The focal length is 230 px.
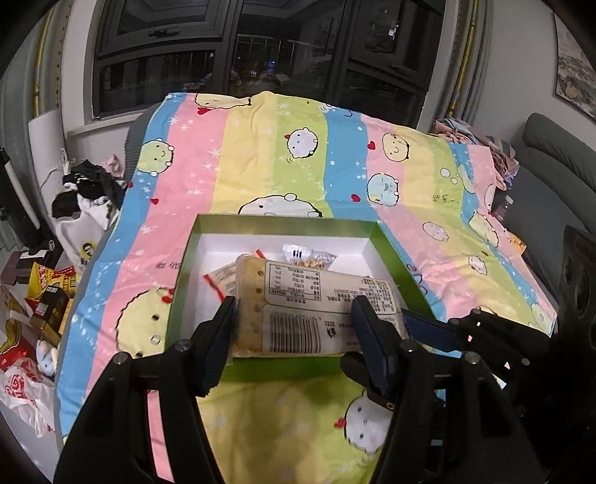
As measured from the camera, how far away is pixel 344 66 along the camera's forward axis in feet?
2.970

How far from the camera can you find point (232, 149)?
445 mm

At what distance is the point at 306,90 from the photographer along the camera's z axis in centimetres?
102.7

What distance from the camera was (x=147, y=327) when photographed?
210 millimetres

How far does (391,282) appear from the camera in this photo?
11.99 inches

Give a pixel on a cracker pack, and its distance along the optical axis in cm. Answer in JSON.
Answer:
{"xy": [298, 309], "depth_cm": 11.2}

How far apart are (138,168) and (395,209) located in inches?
24.35

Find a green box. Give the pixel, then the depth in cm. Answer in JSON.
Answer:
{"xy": [283, 222], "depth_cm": 32.2}

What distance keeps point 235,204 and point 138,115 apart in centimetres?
78.3

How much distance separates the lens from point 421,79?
1032 millimetres

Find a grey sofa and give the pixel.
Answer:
(551, 168)

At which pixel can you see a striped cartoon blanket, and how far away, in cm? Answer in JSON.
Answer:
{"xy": [260, 156], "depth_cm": 46.7}

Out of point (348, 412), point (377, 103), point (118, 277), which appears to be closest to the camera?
point (348, 412)

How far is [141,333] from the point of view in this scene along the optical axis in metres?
0.202

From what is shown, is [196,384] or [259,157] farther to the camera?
[259,157]

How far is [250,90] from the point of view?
0.960 m

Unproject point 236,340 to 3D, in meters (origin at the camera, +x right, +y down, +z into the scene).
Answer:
(-0.029, 0.045, 0.096)

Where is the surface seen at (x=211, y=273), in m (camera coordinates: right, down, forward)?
(-0.120, 0.042, 0.297)

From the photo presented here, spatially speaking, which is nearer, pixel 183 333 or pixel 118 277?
pixel 183 333

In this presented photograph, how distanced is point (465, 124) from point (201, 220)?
1120 mm

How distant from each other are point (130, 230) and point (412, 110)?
169.6 cm
